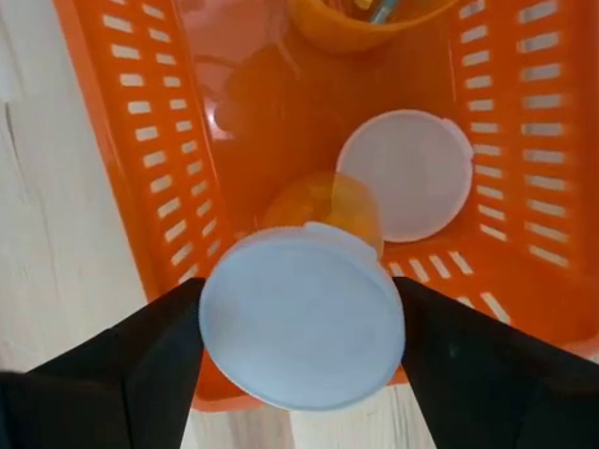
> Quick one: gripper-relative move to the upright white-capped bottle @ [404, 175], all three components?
Right: 37 mm / up: 22 mm / forward: 42 mm.
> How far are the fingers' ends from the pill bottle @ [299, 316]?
About 31 mm.
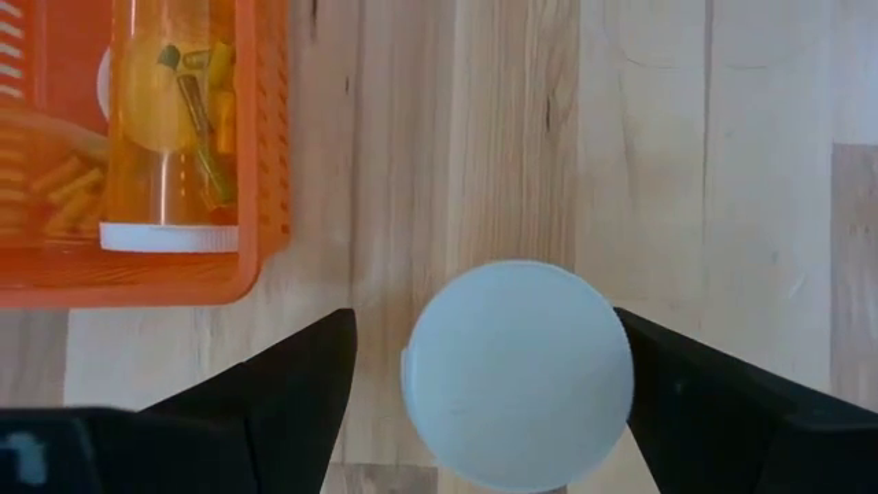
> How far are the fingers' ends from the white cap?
About 26 mm.
